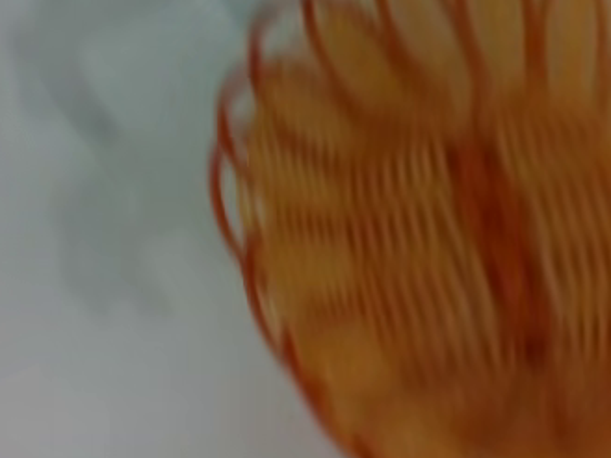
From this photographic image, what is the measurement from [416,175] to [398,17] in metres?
0.054

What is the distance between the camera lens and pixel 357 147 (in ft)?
1.063

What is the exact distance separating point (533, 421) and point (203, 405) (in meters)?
0.099

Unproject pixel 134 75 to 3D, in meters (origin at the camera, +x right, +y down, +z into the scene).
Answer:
(-0.061, -0.056, 0.409)

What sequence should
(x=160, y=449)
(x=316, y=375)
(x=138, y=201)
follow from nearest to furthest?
1. (x=316, y=375)
2. (x=160, y=449)
3. (x=138, y=201)

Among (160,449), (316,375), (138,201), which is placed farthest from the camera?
(138,201)

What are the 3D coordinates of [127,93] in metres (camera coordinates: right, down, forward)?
(-0.063, -0.048, 0.404)

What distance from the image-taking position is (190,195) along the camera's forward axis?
36.9 cm

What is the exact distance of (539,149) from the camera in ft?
1.016

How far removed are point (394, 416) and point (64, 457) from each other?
0.335 ft

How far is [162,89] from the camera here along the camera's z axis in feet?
1.318

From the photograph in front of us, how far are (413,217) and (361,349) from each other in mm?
43

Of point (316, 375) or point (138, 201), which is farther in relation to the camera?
point (138, 201)

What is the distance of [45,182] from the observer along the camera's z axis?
0.388 meters

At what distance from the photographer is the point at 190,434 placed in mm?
316

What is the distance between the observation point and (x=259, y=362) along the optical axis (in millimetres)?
325

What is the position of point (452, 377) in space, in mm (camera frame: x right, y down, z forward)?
(36, 36, 274)

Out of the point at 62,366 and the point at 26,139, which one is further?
the point at 26,139

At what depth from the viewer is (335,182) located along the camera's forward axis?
316mm

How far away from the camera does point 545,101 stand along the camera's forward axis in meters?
0.322

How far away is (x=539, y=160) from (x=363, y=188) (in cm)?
5.0

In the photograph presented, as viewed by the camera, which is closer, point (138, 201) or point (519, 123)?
point (519, 123)

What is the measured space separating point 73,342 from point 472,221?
0.415ft
